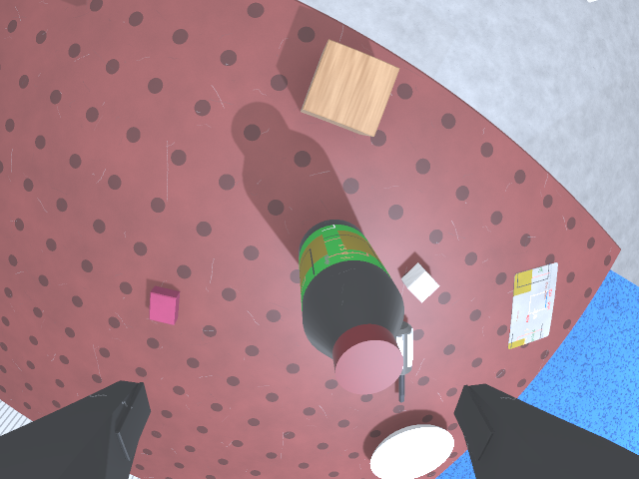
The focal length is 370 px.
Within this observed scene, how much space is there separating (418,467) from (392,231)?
0.289 metres

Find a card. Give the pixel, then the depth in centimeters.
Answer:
(532, 304), 31.9 centimeters

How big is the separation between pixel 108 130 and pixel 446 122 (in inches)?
10.27

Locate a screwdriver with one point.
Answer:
(406, 352)

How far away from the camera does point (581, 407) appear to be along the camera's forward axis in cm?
44.5

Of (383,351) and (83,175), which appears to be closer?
(383,351)

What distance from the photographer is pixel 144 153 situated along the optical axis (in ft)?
0.822

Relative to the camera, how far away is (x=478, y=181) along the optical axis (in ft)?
0.912

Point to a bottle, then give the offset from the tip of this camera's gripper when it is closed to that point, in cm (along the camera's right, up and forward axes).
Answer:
(350, 306), offset (1.7, 0.7, 9.2)

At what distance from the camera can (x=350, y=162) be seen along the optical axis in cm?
26.6

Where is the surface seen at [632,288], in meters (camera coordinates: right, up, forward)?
(0.523, -0.080, 0.454)

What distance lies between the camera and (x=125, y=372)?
12.21 inches

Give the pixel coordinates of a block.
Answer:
(349, 89)

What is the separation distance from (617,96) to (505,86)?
646 mm

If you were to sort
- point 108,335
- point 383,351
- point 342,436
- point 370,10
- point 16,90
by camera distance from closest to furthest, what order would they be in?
point 383,351
point 16,90
point 108,335
point 342,436
point 370,10

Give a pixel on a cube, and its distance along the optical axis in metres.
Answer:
[419,282], 0.279 metres

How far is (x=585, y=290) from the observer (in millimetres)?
323

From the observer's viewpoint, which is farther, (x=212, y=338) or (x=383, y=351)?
(x=212, y=338)

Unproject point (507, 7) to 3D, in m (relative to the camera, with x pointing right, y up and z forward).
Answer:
(0.705, 0.831, 1.033)

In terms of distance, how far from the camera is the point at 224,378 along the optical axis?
1.042 ft

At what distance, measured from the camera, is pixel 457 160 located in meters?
0.271

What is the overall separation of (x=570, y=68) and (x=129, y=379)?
164.7 centimetres

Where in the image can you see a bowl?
[411, 452]
